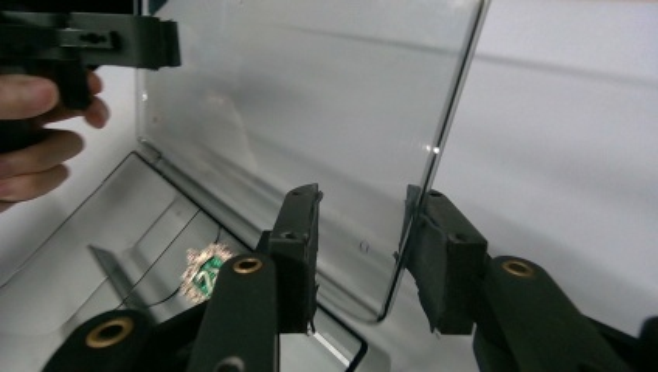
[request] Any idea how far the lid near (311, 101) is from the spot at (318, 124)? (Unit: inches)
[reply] 1.0 in or so.
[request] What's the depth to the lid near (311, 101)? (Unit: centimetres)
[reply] About 23.6 cm from the camera.
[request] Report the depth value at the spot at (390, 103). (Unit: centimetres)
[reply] Looks like 20.8 cm.
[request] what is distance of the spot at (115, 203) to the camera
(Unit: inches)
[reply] 10.3 in.
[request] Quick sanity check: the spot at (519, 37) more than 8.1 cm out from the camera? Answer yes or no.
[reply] yes
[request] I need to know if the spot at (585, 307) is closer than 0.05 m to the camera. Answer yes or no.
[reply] no
